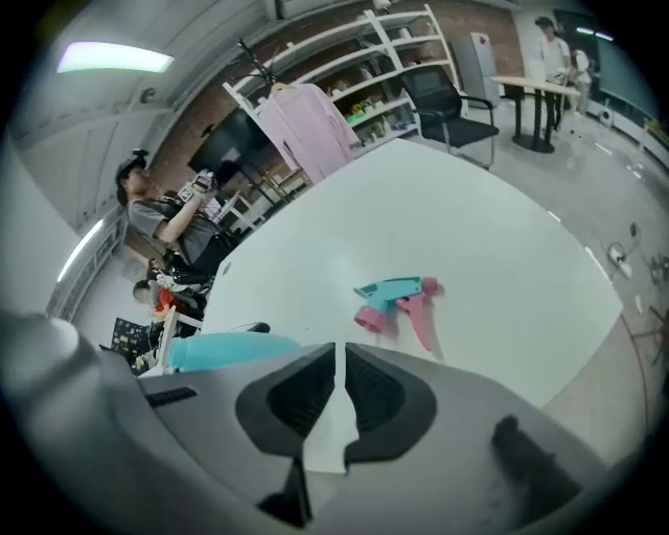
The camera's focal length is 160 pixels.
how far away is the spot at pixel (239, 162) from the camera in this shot 195.6 centimeters, roughly.
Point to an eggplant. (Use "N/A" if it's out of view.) N/A
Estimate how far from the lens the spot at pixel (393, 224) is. I'd estimate 21.6 centimeters.
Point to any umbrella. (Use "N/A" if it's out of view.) N/A
